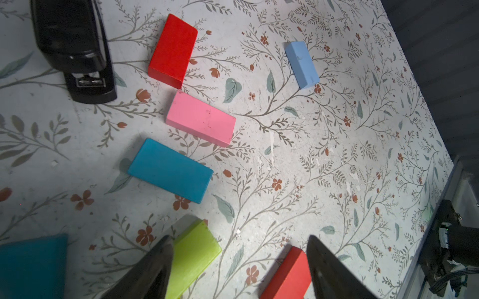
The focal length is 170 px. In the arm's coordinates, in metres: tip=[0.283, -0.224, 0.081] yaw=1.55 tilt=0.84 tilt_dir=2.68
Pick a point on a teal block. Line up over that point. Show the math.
Teal block: pixel (45, 264)
Going straight down, the gripper lands at: (212, 229)
Error right in the image ≈ -0.099 m
Error up in the image ≈ -0.011 m
Image right, in the arm's axes = (cos(yaw), sin(yaw)) = (cos(1.55), sin(1.55)) = (0.021, 1.000)
Image up, in the arm's axes = (-sin(yaw), cos(yaw)) = (-1.000, 0.021)
Move = error right × image right + error up × image up = -0.099 × (0.021, 1.000) + (-0.011) × (-1.000, 0.021) = (0.009, -0.099) m
Target = tip + move = (0.283, -0.224) + (0.009, -0.099) = (0.292, -0.323) m
Distance to move = √(0.009² + (-0.099)²) = 0.099 m
Already lined up (within 0.02 m)? 0.099 ≥ 0.02, so no
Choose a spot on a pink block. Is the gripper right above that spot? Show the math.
Pink block: pixel (192, 115)
Going straight down, the gripper lands at: (212, 229)
Error right in the image ≈ -0.025 m
Error up in the image ≈ 0.091 m
Image right, in the arm's axes = (cos(yaw), sin(yaw)) = (cos(1.55), sin(1.55)) = (0.021, 1.000)
Image up, in the arm's axes = (-sin(yaw), cos(yaw)) = (-1.000, 0.021)
Move = error right × image right + error up × image up = -0.025 × (0.021, 1.000) + 0.091 × (-1.000, 0.021) = (-0.092, -0.023) m
Target = tip + move = (0.283, -0.224) + (-0.092, -0.023) = (0.191, -0.247) m
Distance to move = √((-0.092)² + (-0.023)²) = 0.095 m
Lined up (within 0.02 m)? 0.095 ≥ 0.02, so no
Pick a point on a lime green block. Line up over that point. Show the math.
Lime green block: pixel (197, 248)
Going straight down, the gripper lands at: (212, 229)
Error right in the image ≈ -0.013 m
Error up in the image ≈ -0.012 m
Image right, in the arm's axes = (cos(yaw), sin(yaw)) = (cos(1.55), sin(1.55)) = (0.021, 1.000)
Image up, in the arm's axes = (-sin(yaw), cos(yaw)) = (-1.000, 0.021)
Move = error right × image right + error up × image up = -0.013 × (0.021, 1.000) + (-0.012) × (-1.000, 0.021) = (0.012, -0.013) m
Target = tip + move = (0.283, -0.224) + (0.012, -0.013) = (0.295, -0.237) m
Distance to move = √(0.012² + (-0.013)²) = 0.018 m
Already lined up (within 0.02 m)? 0.018 < 0.02, so yes
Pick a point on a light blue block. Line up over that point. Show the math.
Light blue block: pixel (160, 166)
Going straight down, the gripper lands at: (212, 229)
Error right in the image ≈ -0.045 m
Error up in the image ≈ 0.046 m
Image right, in the arm's axes = (cos(yaw), sin(yaw)) = (cos(1.55), sin(1.55)) = (0.021, 1.000)
Image up, in the arm's axes = (-sin(yaw), cos(yaw)) = (-1.000, 0.021)
Move = error right × image right + error up × image up = -0.045 × (0.021, 1.000) + 0.046 × (-1.000, 0.021) = (-0.047, -0.044) m
Target = tip + move = (0.283, -0.224) + (-0.047, -0.044) = (0.236, -0.268) m
Distance to move = √((-0.047)² + (-0.044)²) = 0.064 m
Already lined up (within 0.02 m)? 0.064 ≥ 0.02, so no
